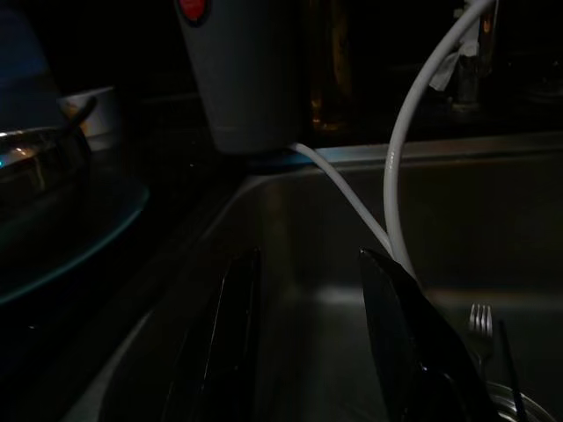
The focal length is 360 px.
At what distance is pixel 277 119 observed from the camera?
396mm

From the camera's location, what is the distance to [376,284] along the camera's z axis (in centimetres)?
9.6

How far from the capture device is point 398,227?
0.278 m

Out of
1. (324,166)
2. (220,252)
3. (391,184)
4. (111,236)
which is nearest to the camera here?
(111,236)

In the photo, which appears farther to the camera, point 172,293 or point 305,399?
point 305,399

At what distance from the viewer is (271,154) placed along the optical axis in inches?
16.87

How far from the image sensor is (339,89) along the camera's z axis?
422 millimetres

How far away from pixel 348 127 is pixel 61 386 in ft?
1.245

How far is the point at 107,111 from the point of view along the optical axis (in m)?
0.536

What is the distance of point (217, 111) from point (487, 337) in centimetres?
40.8

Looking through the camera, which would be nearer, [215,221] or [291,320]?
[215,221]

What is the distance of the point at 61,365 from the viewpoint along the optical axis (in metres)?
0.178

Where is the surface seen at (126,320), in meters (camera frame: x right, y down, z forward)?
(-0.095, 0.073, 0.220)

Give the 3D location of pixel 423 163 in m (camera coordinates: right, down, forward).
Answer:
(0.164, -0.046, 0.396)

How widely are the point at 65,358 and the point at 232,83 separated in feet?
0.944

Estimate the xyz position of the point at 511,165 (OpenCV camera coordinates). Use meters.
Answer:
(0.249, -0.041, 0.373)

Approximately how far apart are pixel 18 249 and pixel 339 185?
0.307m

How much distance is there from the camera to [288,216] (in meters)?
0.428

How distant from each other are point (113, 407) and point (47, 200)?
132mm

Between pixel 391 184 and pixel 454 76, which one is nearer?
pixel 391 184

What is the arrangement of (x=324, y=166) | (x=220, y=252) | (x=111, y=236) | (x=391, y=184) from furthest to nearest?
(x=324, y=166) > (x=220, y=252) > (x=391, y=184) > (x=111, y=236)

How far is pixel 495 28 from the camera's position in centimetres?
34.0

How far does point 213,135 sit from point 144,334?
26.5cm
